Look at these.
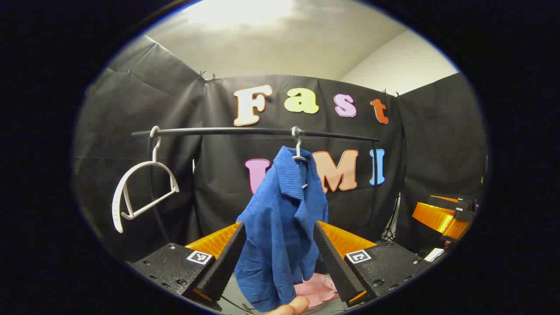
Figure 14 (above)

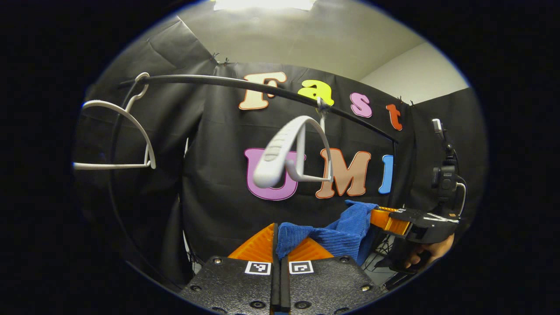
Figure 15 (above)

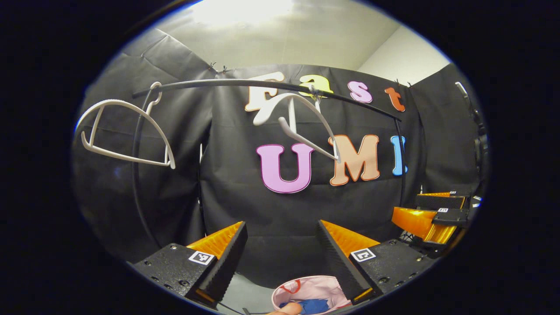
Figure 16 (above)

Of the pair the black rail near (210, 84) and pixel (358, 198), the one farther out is pixel (358, 198).
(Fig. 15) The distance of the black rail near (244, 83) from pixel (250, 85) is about 1.0 cm.
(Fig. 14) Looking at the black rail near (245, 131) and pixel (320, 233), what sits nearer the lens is pixel (320, 233).
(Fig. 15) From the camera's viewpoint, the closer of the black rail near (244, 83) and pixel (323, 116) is the black rail near (244, 83).
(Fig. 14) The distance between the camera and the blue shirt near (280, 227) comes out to 19.6 cm.
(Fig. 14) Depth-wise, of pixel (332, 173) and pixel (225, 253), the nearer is pixel (225, 253).
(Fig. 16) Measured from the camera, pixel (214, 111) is 75.5 cm away.
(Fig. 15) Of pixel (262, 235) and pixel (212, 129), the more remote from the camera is pixel (212, 129).
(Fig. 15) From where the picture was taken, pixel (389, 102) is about 79.7 cm away.
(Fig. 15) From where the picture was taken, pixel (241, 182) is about 65.9 cm away.
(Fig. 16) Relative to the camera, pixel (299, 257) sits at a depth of 60.0 cm.
